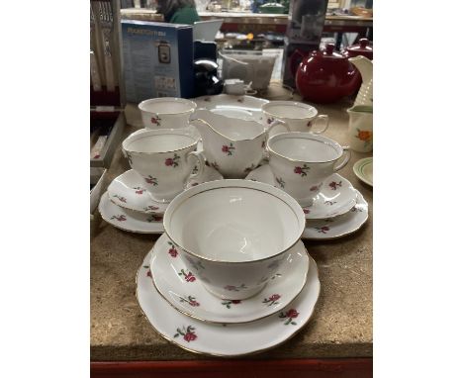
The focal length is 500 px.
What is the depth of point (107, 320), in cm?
49.1
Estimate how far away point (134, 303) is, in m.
0.505
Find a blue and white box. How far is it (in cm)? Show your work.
Position in the image: (157, 59)
Opposite edges: (146, 21), (166, 96)
Span in the image = √((166 − 146)² + (96 − 21)²) = 78 px
Actual span ≈ 13.7 cm
Depth = focal length × actual span ÷ span in the image = 500 × 13.7 ÷ 78 = 87.8 cm
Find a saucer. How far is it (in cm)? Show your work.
Position in the image: (226, 333)
Opposite edges: (146, 318), (307, 322)
Span in the image = √((307 − 146)² + (322 − 318)²) = 161 px
Actual span ≈ 15.2 cm
Depth = focal length × actual span ÷ span in the image = 500 × 15.2 ÷ 161 = 47.2 cm
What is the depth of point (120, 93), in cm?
83.7
